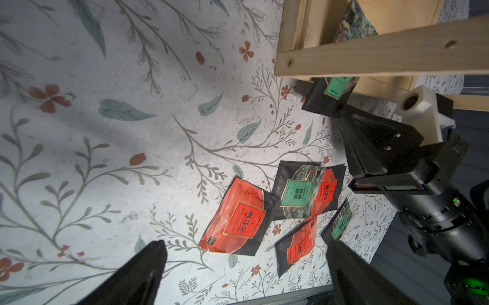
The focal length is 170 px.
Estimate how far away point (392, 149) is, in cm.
18.8
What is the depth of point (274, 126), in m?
0.187
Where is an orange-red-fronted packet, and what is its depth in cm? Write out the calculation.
Location: (242, 220)
Edge pixels: (224, 252), (260, 188)
Apparent size = √((260 − 224)² + (252 − 188)²) = 73 px
Actual size ≈ 8.1 cm
Depth = focal length × actual size / apparent size = 170 × 8.1 / 73 = 18.9 cm
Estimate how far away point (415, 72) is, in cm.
8.6
